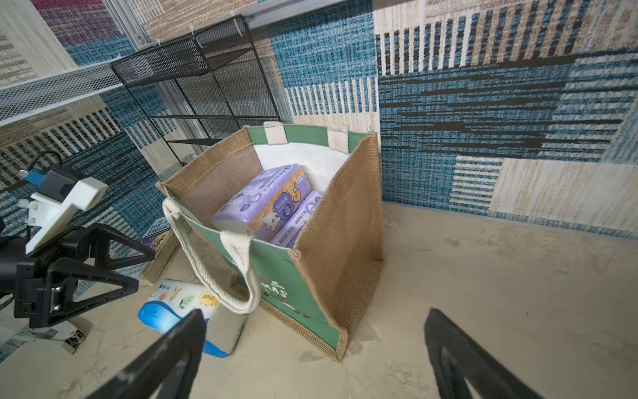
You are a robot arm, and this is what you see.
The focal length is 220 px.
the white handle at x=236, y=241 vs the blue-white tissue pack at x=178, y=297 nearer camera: The white handle.
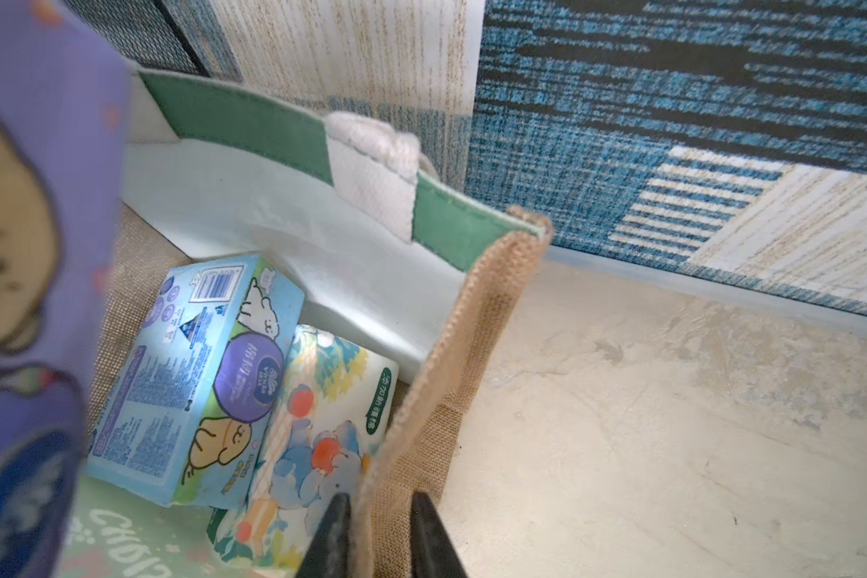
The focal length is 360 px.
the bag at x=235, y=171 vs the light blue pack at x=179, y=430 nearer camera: The bag.
